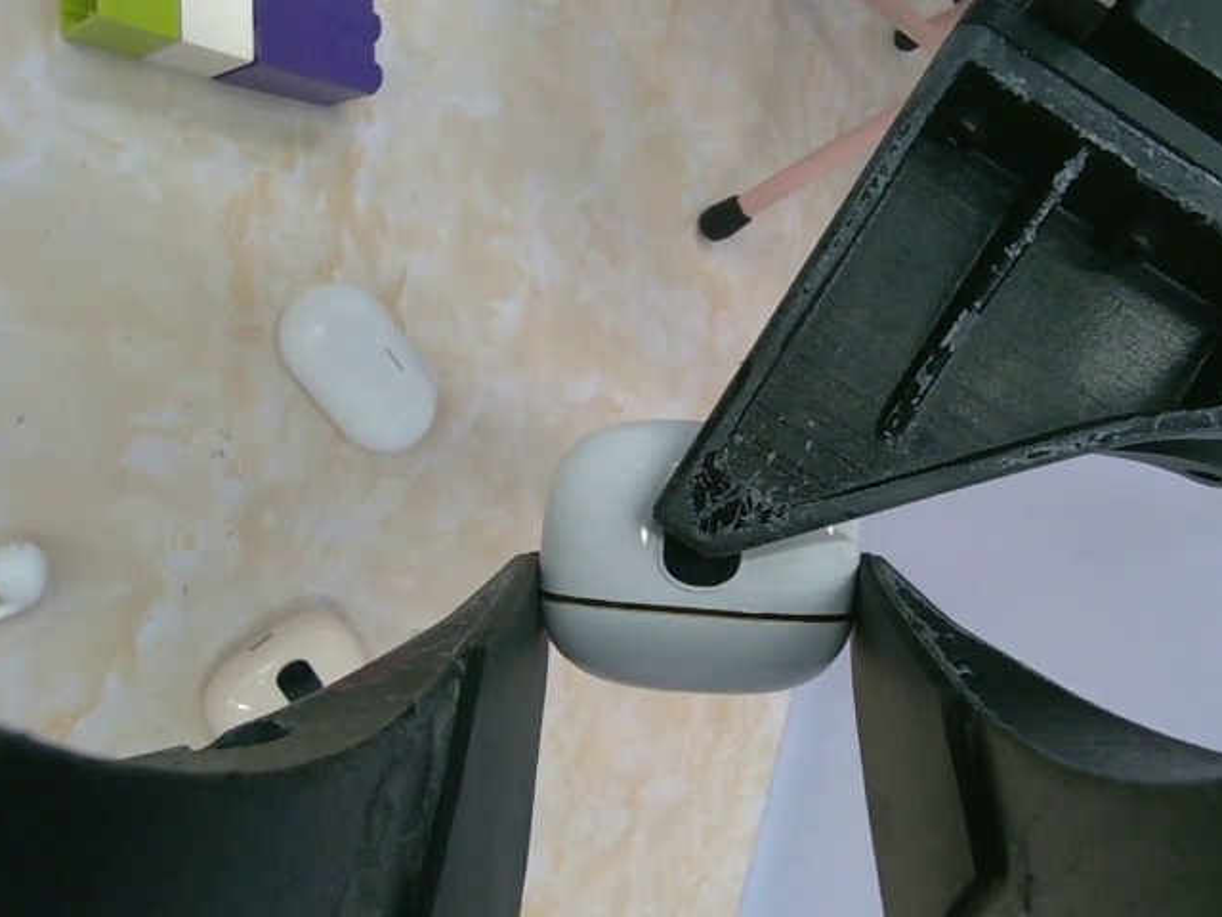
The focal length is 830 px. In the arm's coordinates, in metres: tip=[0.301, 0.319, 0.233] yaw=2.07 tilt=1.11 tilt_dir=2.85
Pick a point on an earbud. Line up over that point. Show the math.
Earbud: pixel (674, 619)
Spot straight below the gripper: (176, 451)
Offset right in the picture ≈ -0.019 m (measured parallel to the ground, though from here the point appears right of the landing spot)
Offset up in the picture ≈ 0.000 m
Picture right, in the arm's axes = (cos(yaw), sin(yaw)) = (cos(2.07), sin(2.07)) = (-0.479, 0.878)
Picture up, in the arm's axes = (-sin(yaw), cos(yaw)) = (-0.878, -0.479)
Move = offset right × picture right + offset up × picture up = -0.019 × (-0.479, 0.878) + 0.000 × (-0.878, -0.479) = (0.009, -0.017) m
Goal = tip + move = (0.301, 0.319) + (0.009, -0.017) = (0.310, 0.302) m
Distance to move = √(0.009² + (-0.017)²) = 0.019 m
Lined up before the move (within 0.02 m)? 0.019 < 0.02, so yes
